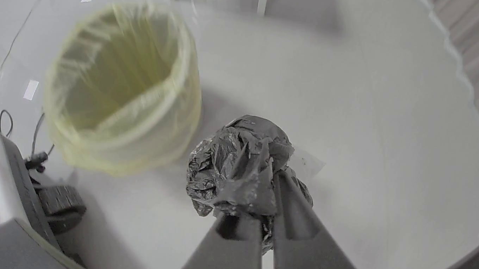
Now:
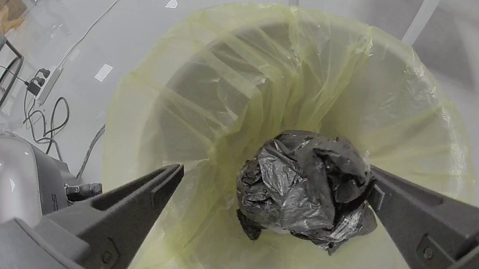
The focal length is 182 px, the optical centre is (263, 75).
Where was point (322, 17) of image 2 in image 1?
[132, 3]
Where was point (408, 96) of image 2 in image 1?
[172, 36]
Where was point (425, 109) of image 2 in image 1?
[177, 41]
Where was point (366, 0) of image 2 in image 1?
out of view
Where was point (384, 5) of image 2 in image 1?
out of view
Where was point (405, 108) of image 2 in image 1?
[172, 43]
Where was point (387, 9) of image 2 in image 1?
out of view
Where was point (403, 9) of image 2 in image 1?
out of view
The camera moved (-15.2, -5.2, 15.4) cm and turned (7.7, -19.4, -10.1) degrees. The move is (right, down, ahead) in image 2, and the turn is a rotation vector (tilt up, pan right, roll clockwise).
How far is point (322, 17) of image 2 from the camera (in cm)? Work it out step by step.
Same point in image 1: (132, 3)
Lens distortion: too large to triangulate
Estimated depth ≈ 16.0 cm
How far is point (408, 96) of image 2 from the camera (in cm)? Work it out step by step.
Same point in image 1: (172, 36)
Lens distortion: too large to triangulate
Estimated depth ≈ 12.4 cm
